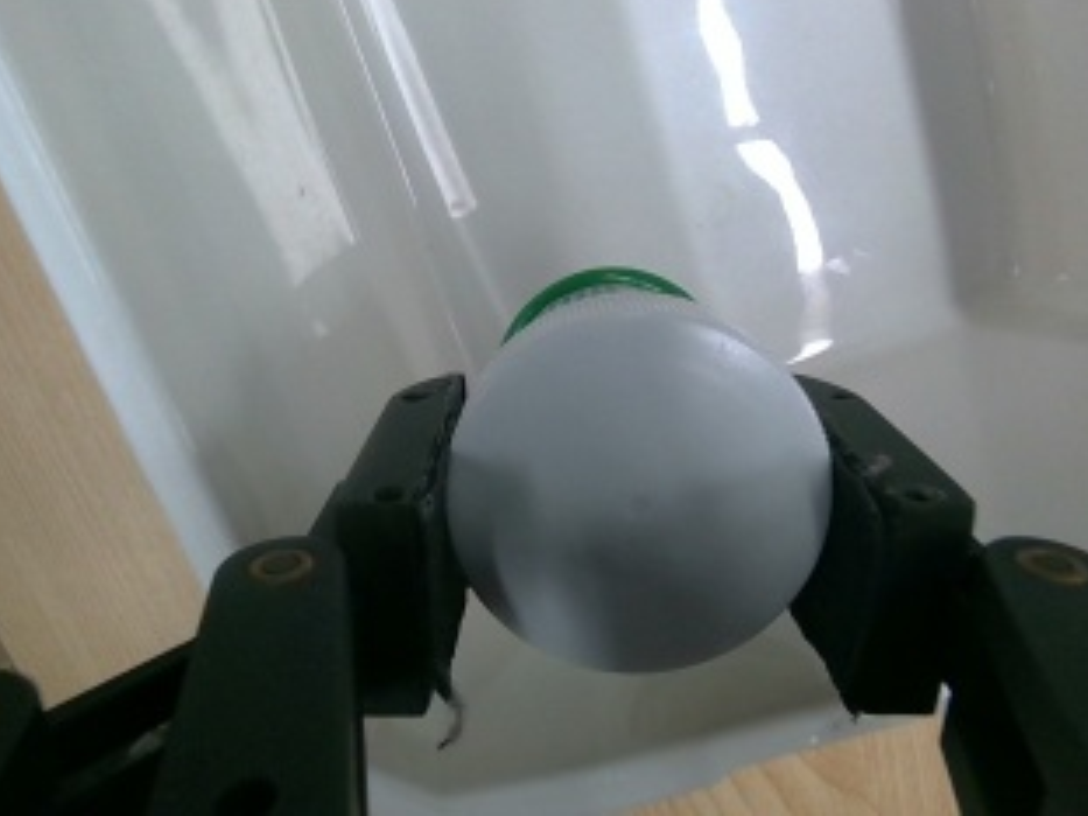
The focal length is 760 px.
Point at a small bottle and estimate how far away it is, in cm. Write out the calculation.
Position in the image: (638, 478)
Opposite edges: (520, 636), (744, 340)
Apparent size = sqrt((744 - 520)^2 + (636 - 340)^2) = 371 px
Actual size ≈ 4.1 cm
Distance from the camera = focal length * actual size / apparent size = 760 * 4.1 / 371 = 8.4 cm
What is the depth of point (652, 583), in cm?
8.3
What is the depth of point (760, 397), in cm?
8.0
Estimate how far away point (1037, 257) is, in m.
0.20
